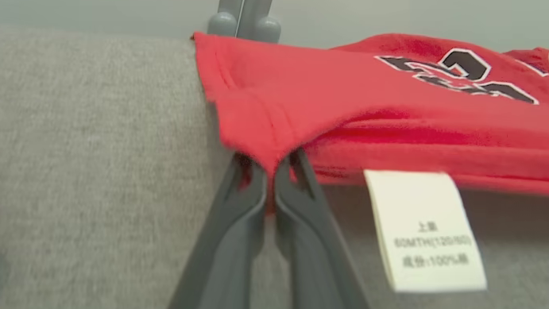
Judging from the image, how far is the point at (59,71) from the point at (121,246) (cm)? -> 10.8
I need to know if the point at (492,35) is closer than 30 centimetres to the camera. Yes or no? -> No.
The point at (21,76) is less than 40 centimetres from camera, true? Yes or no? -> Yes.
